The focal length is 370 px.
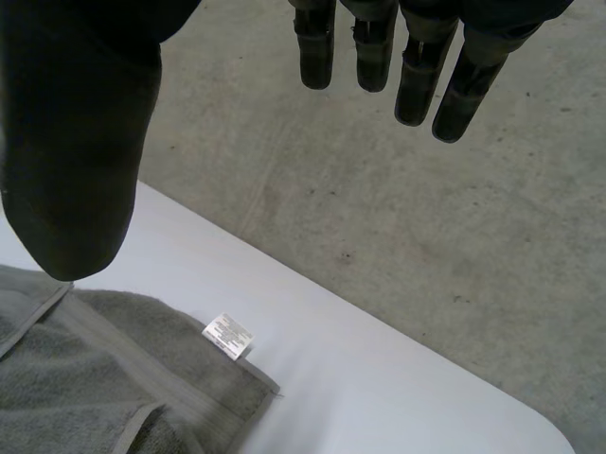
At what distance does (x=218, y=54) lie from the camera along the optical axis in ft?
2.350

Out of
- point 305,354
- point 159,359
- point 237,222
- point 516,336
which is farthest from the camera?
point 237,222

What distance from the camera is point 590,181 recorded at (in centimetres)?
56.0

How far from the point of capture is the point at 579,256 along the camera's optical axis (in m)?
0.579

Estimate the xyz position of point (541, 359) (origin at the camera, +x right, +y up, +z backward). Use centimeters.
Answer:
(40.3, -22.8, -61.7)

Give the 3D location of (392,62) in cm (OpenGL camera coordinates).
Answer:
(15.6, 27.1, -62.3)

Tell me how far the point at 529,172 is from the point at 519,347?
0.293 m

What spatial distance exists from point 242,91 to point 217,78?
6.1cm

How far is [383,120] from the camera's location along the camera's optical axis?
64.1cm

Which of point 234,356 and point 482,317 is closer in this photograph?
point 234,356

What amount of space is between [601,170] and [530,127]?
0.120 metres

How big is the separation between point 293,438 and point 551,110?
586 mm

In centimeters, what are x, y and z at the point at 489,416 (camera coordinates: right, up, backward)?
(28.7, -29.2, -56.0)

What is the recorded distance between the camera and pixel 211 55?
2.365 ft

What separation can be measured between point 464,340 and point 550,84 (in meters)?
0.436

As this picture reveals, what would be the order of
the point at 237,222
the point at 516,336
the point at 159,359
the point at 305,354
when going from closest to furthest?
1. the point at 159,359
2. the point at 305,354
3. the point at 516,336
4. the point at 237,222

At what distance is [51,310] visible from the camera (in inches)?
13.26

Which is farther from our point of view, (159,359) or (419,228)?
(419,228)

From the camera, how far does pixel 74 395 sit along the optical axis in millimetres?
279

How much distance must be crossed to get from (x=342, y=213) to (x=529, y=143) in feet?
1.049

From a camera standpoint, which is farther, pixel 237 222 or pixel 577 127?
pixel 237 222

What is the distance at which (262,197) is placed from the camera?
2.390 ft

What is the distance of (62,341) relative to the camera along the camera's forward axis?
0.311m
